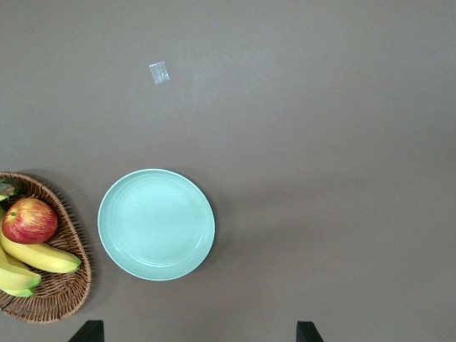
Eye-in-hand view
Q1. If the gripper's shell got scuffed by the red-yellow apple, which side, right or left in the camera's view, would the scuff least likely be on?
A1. right

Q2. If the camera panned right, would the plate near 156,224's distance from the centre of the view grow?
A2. yes

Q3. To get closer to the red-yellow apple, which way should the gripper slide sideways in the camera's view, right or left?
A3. left

